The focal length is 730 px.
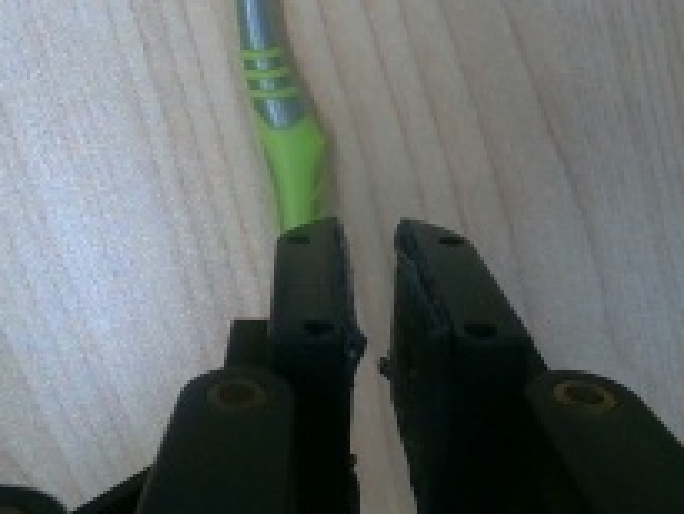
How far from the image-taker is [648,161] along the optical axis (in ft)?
0.469

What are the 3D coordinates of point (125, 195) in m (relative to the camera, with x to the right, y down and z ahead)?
(-0.042, -0.012, 0.136)

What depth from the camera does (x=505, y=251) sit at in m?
0.144

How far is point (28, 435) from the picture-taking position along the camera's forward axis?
144mm

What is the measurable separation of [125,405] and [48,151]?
0.052m

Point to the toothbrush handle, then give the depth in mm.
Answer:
(271, 101), 126 mm

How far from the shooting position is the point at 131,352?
5.60 inches

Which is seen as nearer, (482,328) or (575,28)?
(482,328)

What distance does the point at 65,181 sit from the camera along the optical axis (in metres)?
0.135

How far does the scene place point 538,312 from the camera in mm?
147

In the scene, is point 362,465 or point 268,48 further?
point 362,465

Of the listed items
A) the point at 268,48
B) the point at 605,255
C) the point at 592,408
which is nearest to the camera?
the point at 592,408

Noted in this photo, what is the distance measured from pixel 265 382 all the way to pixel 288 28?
80mm

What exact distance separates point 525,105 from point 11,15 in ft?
0.317

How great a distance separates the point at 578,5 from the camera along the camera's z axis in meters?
0.136

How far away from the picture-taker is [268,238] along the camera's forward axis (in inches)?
5.51

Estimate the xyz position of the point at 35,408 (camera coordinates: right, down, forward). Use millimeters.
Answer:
(-62, 31, 143)

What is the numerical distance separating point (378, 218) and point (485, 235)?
0.070 ft
